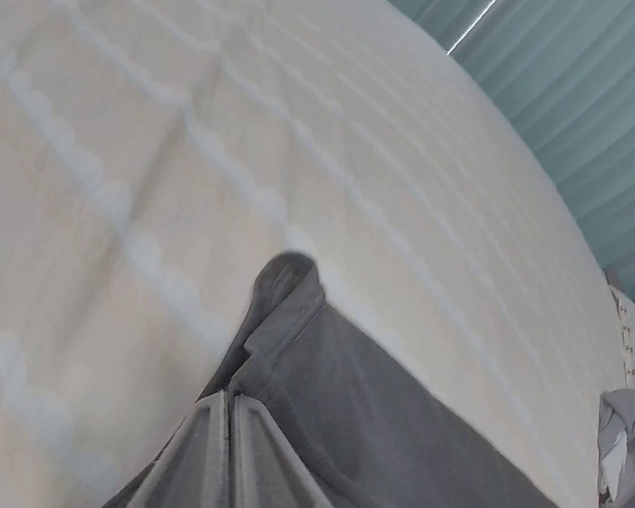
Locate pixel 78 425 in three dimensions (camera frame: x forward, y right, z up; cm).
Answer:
(7.9, -8.3, -6.6)

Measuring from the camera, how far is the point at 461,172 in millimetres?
393

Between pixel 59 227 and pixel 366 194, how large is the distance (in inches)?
8.21

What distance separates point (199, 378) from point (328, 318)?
0.074m

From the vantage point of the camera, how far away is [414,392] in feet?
0.608

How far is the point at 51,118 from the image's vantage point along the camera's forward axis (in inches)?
4.46

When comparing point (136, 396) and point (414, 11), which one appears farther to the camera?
point (414, 11)

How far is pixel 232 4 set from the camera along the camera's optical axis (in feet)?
0.909

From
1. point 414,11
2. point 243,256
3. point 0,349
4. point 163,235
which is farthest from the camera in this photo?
point 414,11

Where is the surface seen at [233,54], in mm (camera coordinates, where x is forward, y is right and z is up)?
(227, -64, 174)

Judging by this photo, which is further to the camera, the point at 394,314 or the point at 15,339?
the point at 394,314

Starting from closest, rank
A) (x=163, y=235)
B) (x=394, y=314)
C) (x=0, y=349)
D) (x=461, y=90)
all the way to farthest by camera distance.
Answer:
(x=0, y=349)
(x=163, y=235)
(x=394, y=314)
(x=461, y=90)

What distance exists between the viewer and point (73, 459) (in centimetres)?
7.3

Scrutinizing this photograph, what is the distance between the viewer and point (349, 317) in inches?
7.17

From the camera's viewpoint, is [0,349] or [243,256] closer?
[0,349]

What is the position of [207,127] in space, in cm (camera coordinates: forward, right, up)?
(17.5, -6.6, 8.2)

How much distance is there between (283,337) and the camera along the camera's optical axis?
14.1 centimetres

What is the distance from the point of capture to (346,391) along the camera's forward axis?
152mm

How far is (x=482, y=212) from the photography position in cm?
37.5

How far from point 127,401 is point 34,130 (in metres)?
0.145

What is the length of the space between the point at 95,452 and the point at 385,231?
8.77 inches

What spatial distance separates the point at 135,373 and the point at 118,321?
23 mm

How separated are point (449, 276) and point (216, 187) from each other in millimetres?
209
